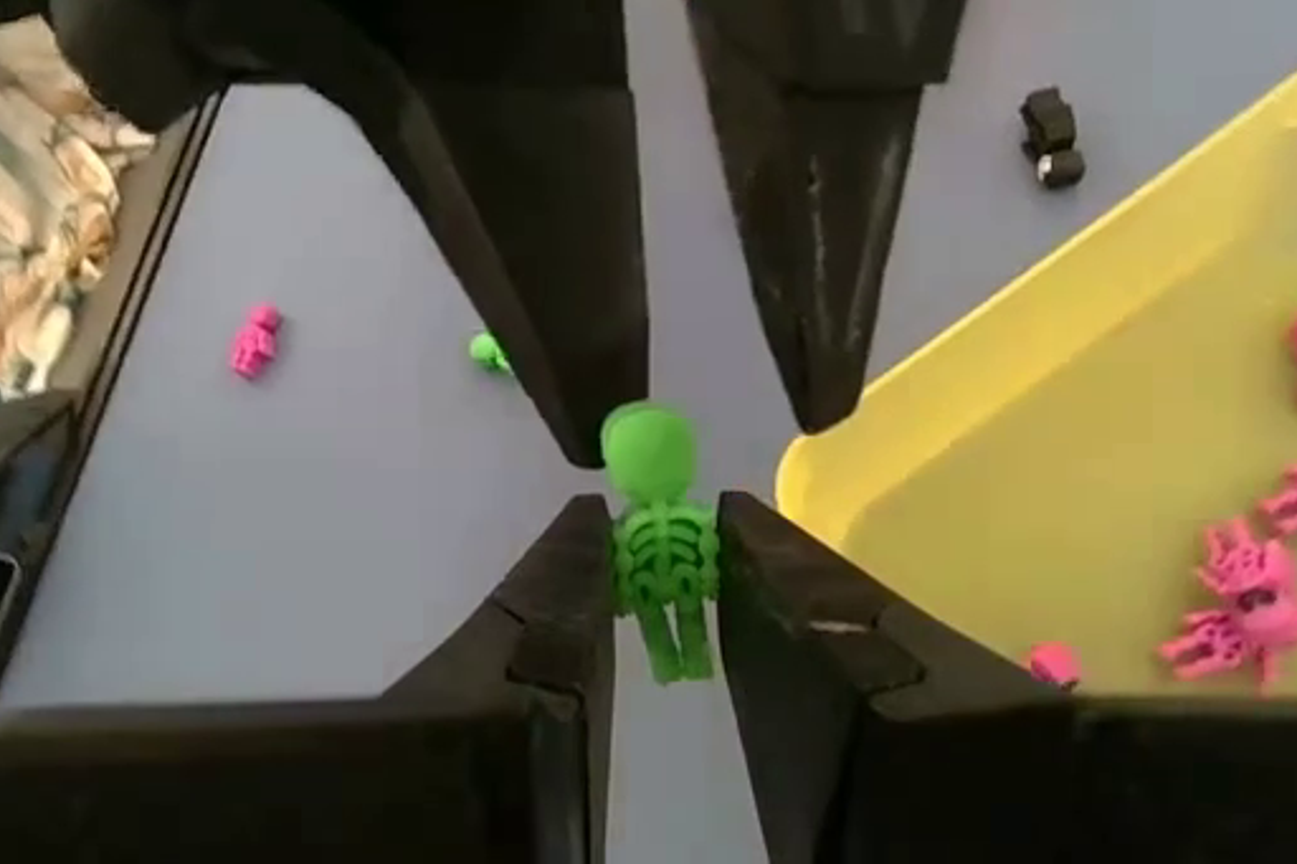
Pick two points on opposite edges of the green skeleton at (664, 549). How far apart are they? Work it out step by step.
Actual span ≈ 3.6 cm
Edges: (652, 404), (676, 679)
Span in the image = √((676 - 652)² + (679 - 404)²) = 276 px
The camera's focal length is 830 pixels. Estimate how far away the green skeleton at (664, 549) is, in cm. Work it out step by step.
Depth = focal length × actual span / span in the image = 830 × 3.6 / 276 = 10.8 cm
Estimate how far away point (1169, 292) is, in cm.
24.9
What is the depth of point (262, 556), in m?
0.336
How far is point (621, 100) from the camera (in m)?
0.120
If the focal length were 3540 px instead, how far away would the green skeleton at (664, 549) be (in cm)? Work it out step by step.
Depth = focal length × actual span / span in the image = 3540 × 3.6 / 276 = 46.2 cm
